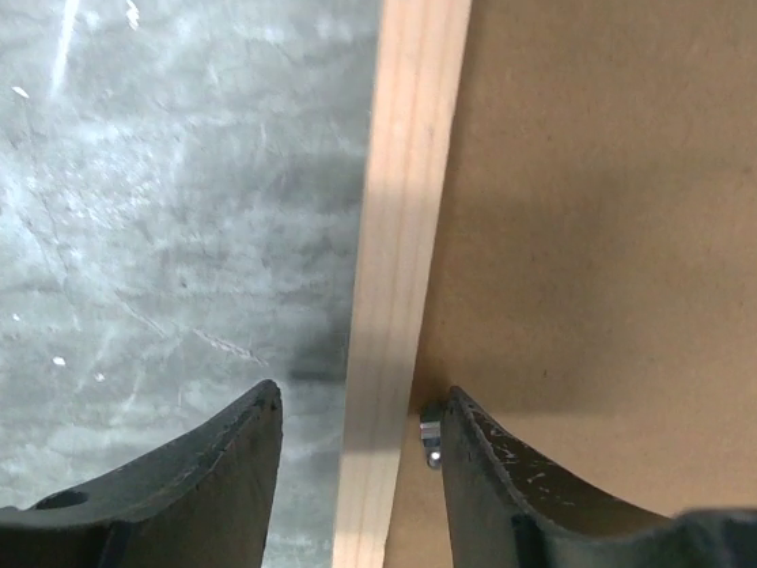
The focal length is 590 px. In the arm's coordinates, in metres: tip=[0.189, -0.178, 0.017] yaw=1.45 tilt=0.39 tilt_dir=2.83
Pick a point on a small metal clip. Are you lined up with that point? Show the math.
Small metal clip: at (427, 434)
Where the gripper would land: (360, 394)
Error right in the picture ~ 0.018 m
Error up in the picture ~ -0.014 m
Picture right, in the arm's axes = (cos(yaw), sin(yaw)) = (cos(1.45), sin(1.45)) = (0.121, 0.993)
Picture up, in the arm's axes = (-sin(yaw), cos(yaw)) = (-0.993, 0.121)
Move = error right * picture right + error up * picture up = 0.018 * (0.121, 0.993) + (-0.014) * (-0.993, 0.121) = (0.016, 0.016) m
New position = tip + move = (0.189, -0.178) + (0.016, 0.016) = (0.205, -0.162) m
Distance to move = sqrt(0.016**2 + 0.016**2) = 0.023 m
Lined up (within 0.02 m)? 0.023 >= 0.02, so no
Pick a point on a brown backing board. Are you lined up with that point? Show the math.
Brown backing board: at (696, 302)
Where the gripper would land: (360, 394)
Error right in the picture ~ 0.084 m
Error up in the picture ~ 0.022 m
Picture right, in the arm's axes = (cos(yaw), sin(yaw)) = (cos(1.45), sin(1.45)) = (0.121, 0.993)
Picture up, in the arm's axes = (-sin(yaw), cos(yaw)) = (-0.993, 0.121)
Move = error right * picture right + error up * picture up = 0.084 * (0.121, 0.993) + 0.022 * (-0.993, 0.121) = (-0.012, 0.086) m
New position = tip + move = (0.189, -0.178) + (-0.012, 0.086) = (0.177, -0.092) m
Distance to move = sqrt((-0.012)**2 + 0.086**2) = 0.087 m
Lined up (within 0.02 m)? 0.087 >= 0.02, so no
